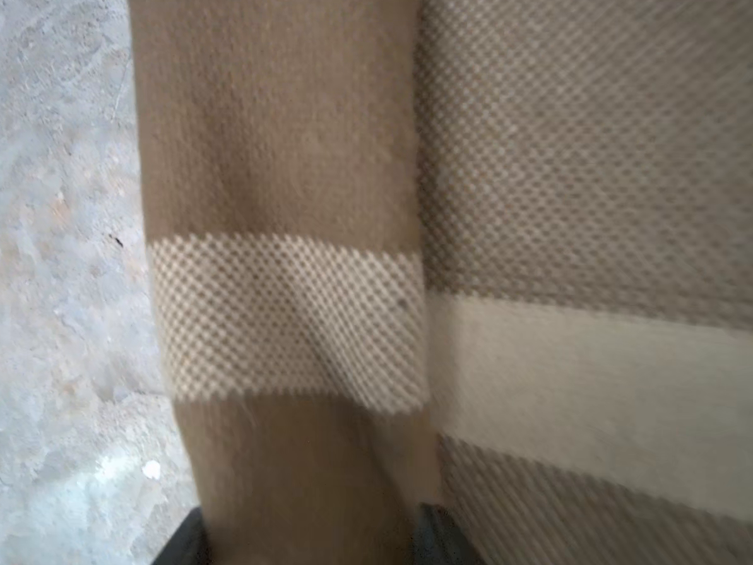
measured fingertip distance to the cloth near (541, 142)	90 millimetres.
